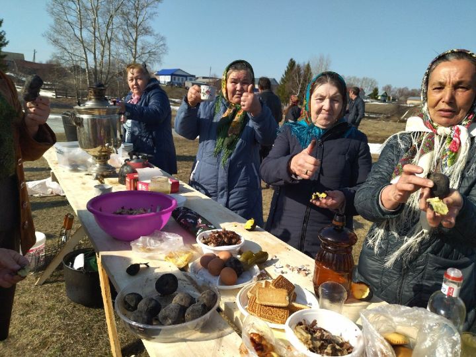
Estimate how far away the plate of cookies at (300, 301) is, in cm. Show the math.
Opposite edges: (237, 294), (319, 307)
Actual span ≈ 30.6 cm
Apparent span = sqrt((319 - 237)^2 + (307 - 294)^2) = 83 px
Focal length ≈ 310 px
Distance = focal length * actual span / apparent span = 310 * 30.6 / 83 = 114.3 cm
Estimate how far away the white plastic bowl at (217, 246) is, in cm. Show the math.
Opposite edges: (196, 240), (244, 241)
Actual span ≈ 24.6 cm
Apparent span = sqrt((244 - 196)^2 + (241 - 240)^2) = 48 px
Distance = focal length * actual span / apparent span = 310 * 24.6 / 48 = 158.9 cm
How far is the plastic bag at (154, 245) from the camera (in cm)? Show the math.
Opposite edges: (134, 253), (182, 238)
Actual span ≈ 26.6 cm
Apparent span = sqrt((182 - 134)^2 + (253 - 238)^2) = 50 px
Distance = focal length * actual span / apparent span = 310 * 26.6 / 50 = 164.9 cm
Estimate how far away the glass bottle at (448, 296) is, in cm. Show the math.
Opposite edges: (458, 269), (458, 331)
Actual span ≈ 19.8 cm
Apparent span = 331 - 269 = 62 px
Distance = focal length * actual span / apparent span = 310 * 19.8 / 62 = 99.0 cm
